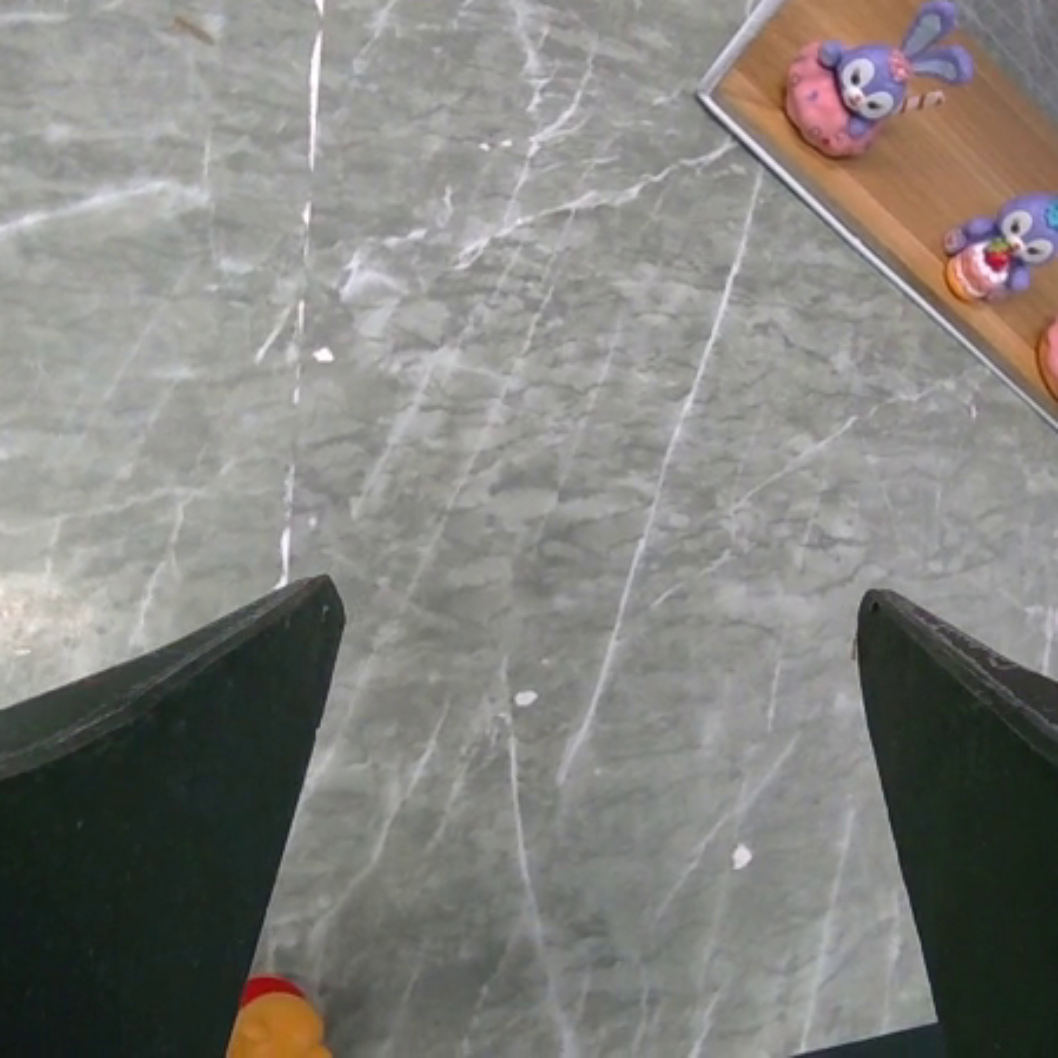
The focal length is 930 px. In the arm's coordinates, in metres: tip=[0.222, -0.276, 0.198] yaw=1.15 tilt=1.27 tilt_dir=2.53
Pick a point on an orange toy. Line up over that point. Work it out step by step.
Orange toy: pixel (281, 1023)
Where the gripper would land: (330, 709)
Error right in the picture ~ -0.013 m
Error up in the picture ~ -0.084 m
Picture right, in the arm's axes = (cos(yaw), sin(yaw)) = (cos(1.15), sin(1.15)) = (0.408, 0.913)
Picture up, in the arm's axes = (-sin(yaw), cos(yaw)) = (-0.913, 0.408)
Move = error right * picture right + error up * picture up = -0.013 * (0.408, 0.913) + (-0.084) * (-0.913, 0.408) = (0.071, -0.046) m
Target = tip + move = (0.222, -0.276) + (0.071, -0.046) = (0.293, -0.322) m
Distance to move = sqrt(0.071**2 + (-0.046)**2) = 0.085 m
Lined up already (within 0.02 m)? 0.085 >= 0.02, so no
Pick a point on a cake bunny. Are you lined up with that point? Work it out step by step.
Cake bunny: pixel (847, 90)
Where the gripper would land: (330, 709)
Error right in the picture ~ 0.186 m
Error up in the picture ~ 0.288 m
Picture right, in the arm's axes = (cos(yaw), sin(yaw)) = (cos(1.15), sin(1.15)) = (0.408, 0.913)
Picture up, in the arm's axes = (-sin(yaw), cos(yaw)) = (-0.913, 0.408)
Move = error right * picture right + error up * picture up = 0.186 * (0.408, 0.913) + 0.288 * (-0.913, 0.408) = (-0.187, 0.287) m
Target = tip + move = (0.222, -0.276) + (-0.187, 0.287) = (0.035, 0.011) m
Distance to move = sqrt((-0.187)**2 + 0.287**2) = 0.343 m
Lined up (within 0.02 m)? 0.343 >= 0.02, so no
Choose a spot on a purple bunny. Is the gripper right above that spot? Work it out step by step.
Purple bunny: pixel (997, 255)
Where the gripper would land: (330, 709)
Error right in the picture ~ 0.289 m
Error up in the picture ~ 0.237 m
Picture right, in the arm's axes = (cos(yaw), sin(yaw)) = (cos(1.15), sin(1.15)) = (0.408, 0.913)
Picture up, in the arm's axes = (-sin(yaw), cos(yaw)) = (-0.913, 0.408)
Move = error right * picture right + error up * picture up = 0.289 * (0.408, 0.913) + 0.237 * (-0.913, 0.408) = (-0.098, 0.361) m
Target = tip + move = (0.222, -0.276) + (-0.098, 0.361) = (0.124, 0.085) m
Distance to move = sqrt((-0.098)**2 + 0.361**2) = 0.374 m
Lined up (within 0.02 m)? 0.374 >= 0.02, so no
